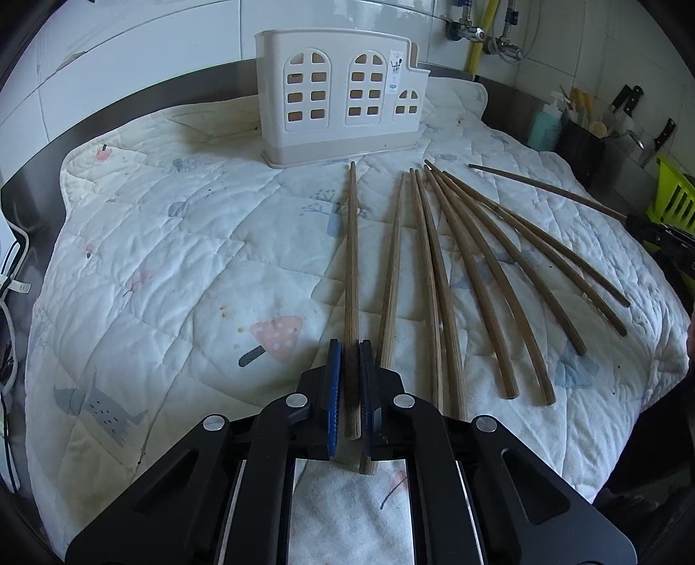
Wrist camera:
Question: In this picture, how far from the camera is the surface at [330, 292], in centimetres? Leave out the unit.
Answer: 14.8

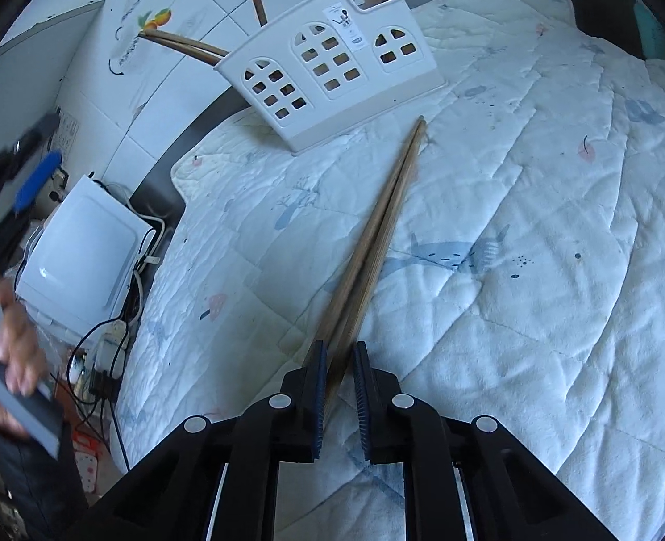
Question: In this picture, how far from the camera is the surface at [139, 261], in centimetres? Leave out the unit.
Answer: 46.3

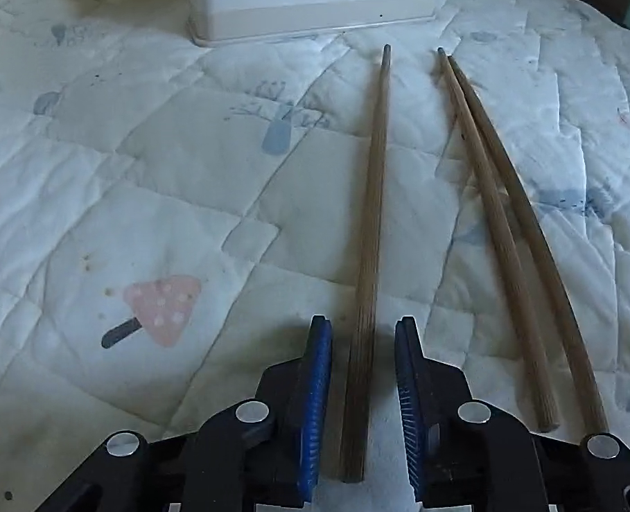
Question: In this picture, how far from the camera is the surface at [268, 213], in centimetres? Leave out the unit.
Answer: 15.8

